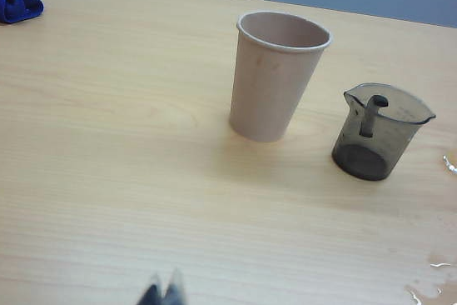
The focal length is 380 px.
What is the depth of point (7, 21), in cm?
45.1
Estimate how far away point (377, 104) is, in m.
0.33
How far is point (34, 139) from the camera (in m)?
0.30
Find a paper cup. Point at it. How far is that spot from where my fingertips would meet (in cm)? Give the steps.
Where the fingertips would meet: at (160, 300), depth ≈ 9.5 cm
Paper cup: at (279, 78), depth ≈ 29.0 cm
Ahead = object depth − fingertip depth = 29.0 − 9.5 = 19.5 cm
Right of the fingertips ≈ 7.2 cm
Down from the fingertips ≈ -9.2 cm
Straight-line distance = √(ahead² + right² + down²) = √(19.5² + 7.2² + (-9.2)²) = 22.7 cm
